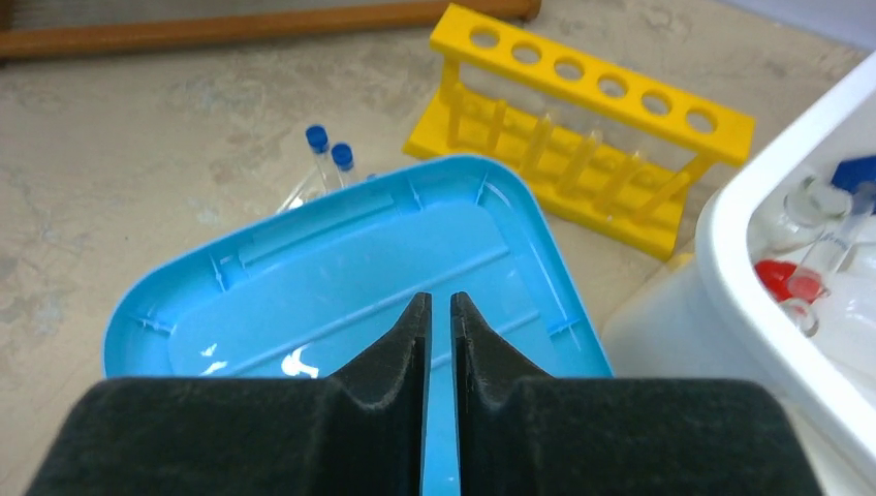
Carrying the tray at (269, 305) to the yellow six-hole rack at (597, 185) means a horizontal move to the right in the frame.
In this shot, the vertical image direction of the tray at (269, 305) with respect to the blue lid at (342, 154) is down.
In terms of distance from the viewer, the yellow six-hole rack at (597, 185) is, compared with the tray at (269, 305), farther.
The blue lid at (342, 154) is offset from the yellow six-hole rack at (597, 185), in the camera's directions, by 18.6 centimeters left, 0.6 centimeters up and 8.4 centimeters back.
